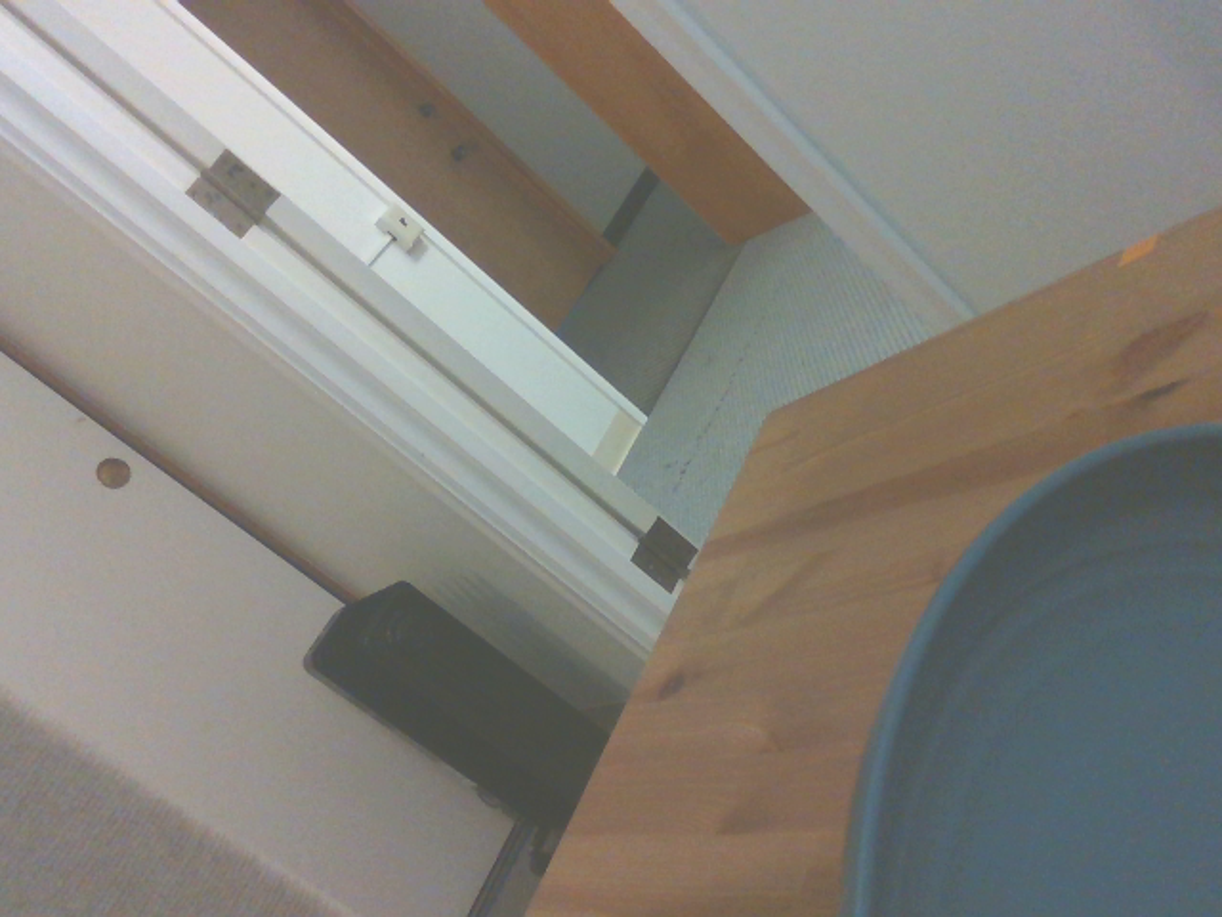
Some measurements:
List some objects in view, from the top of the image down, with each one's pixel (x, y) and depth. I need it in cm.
1. wooden door: [589, 44]; 386.1 cm
2. white door: [155, 56]; 298.6 cm
3. white door: [264, 362]; 171.2 cm

